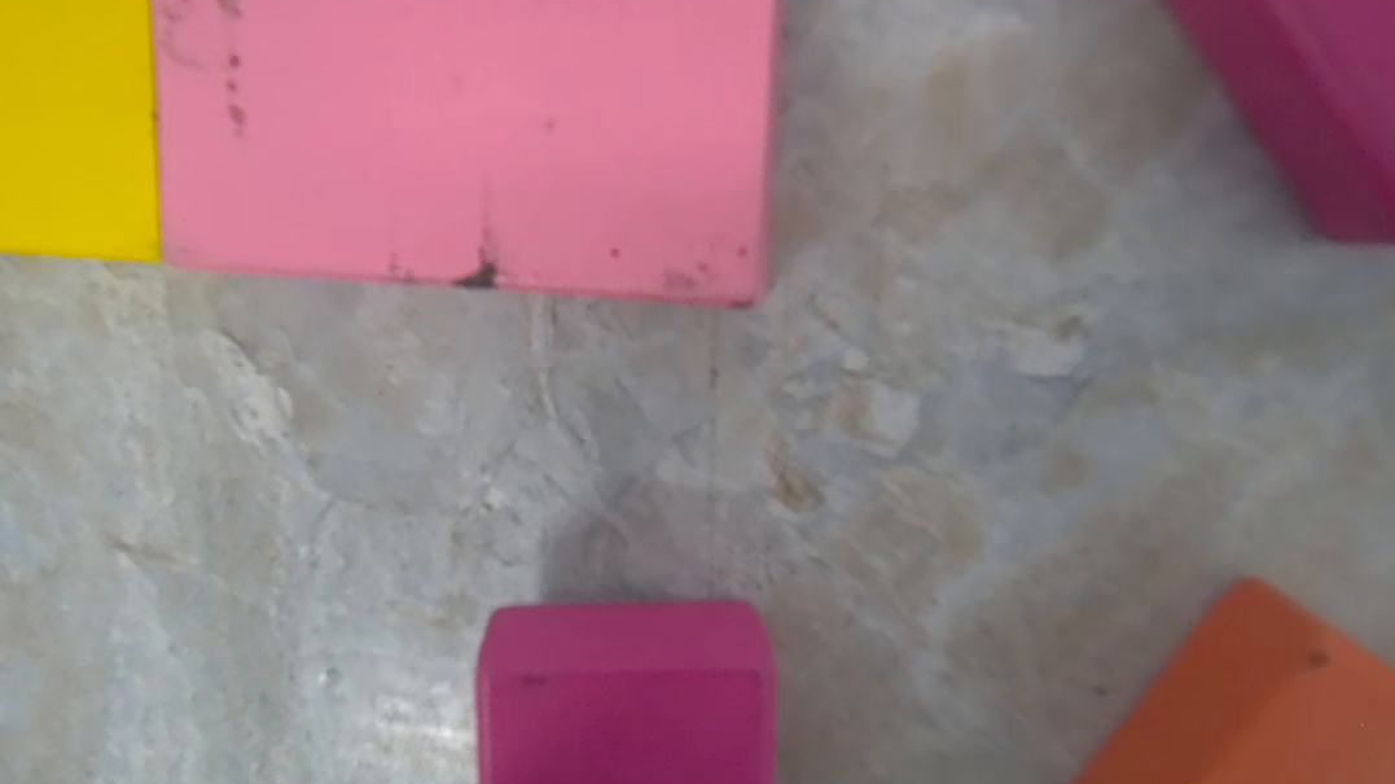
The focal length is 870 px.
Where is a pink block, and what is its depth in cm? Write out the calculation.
Position in the image: (501, 114)
Endpoints: (159, 123), (772, 123)
Apparent size = 772 − 159 = 613 px
Real size ≈ 6.1 cm
Distance from the camera = focal length × real size / apparent size = 870 × 6.1 / 613 = 8.7 cm
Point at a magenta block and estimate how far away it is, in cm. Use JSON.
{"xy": [622, 692], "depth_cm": 7.9}
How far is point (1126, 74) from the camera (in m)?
0.083
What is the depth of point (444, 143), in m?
0.082
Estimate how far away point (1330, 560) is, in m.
0.085
